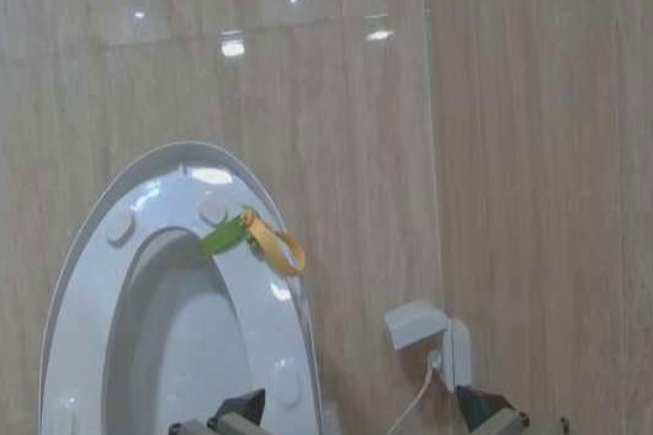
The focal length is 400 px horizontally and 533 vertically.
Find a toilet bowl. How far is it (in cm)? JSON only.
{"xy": [162, 330], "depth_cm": 61.5}
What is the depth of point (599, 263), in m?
0.406
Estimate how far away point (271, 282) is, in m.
0.546
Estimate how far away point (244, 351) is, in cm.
61.4
